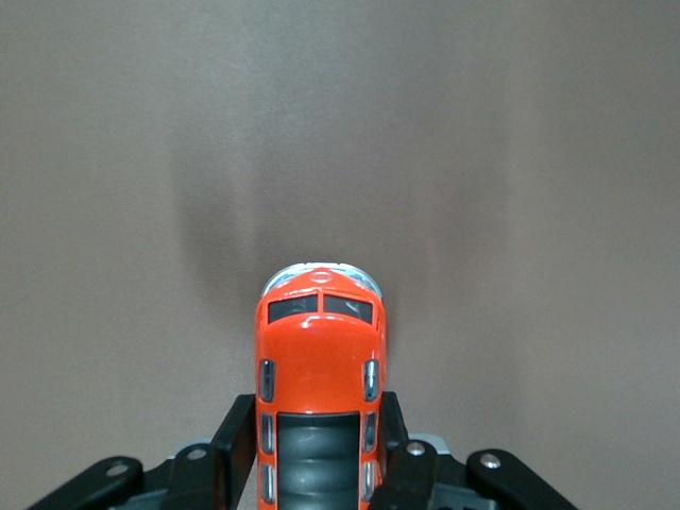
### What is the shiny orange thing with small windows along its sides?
A toy vehicle

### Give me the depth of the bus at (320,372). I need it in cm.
It's about 13.4 centimeters away.

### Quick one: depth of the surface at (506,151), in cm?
Roughly 17.4 centimeters.

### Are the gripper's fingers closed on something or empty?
Closed on something

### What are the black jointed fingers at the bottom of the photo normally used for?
They are used to grasp and hold objects.

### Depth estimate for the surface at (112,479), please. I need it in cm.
About 10.3 centimeters.

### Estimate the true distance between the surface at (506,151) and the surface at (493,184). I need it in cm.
1.5 centimeters

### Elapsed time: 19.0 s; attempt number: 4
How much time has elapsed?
19.0 s

